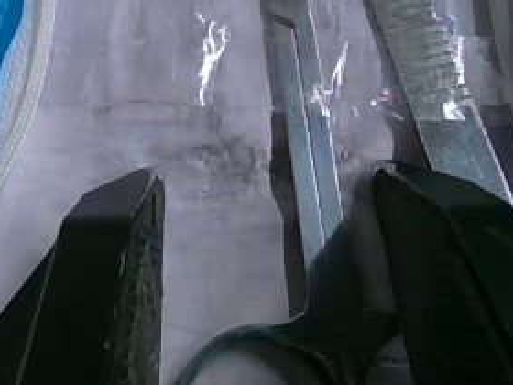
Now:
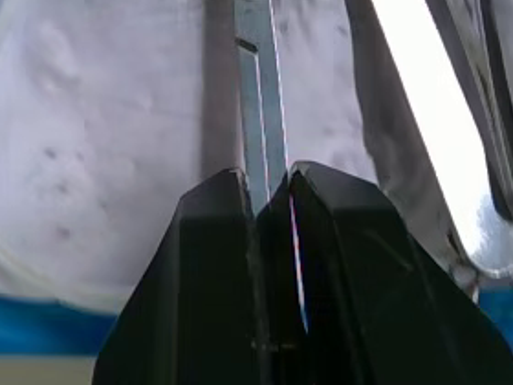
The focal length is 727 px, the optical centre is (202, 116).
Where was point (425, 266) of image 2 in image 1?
on the gripper
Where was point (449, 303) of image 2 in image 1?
on the gripper
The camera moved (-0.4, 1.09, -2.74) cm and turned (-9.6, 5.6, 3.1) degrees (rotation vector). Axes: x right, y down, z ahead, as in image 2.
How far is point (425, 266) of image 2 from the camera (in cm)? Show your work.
Same point in image 1: it moves with the camera, so can't triangulate
Depth ≈ 7.1 cm
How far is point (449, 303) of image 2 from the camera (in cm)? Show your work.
Same point in image 1: it moves with the camera, so can't triangulate
Depth ≈ 6.7 cm
